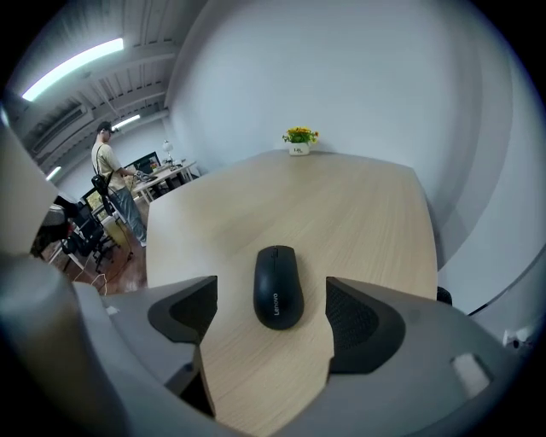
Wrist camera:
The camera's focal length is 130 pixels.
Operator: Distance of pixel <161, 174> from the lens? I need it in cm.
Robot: 133.7 centimeters
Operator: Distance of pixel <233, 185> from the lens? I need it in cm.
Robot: 50.0 centimeters
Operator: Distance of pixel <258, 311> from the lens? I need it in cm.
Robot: 12.6 centimeters
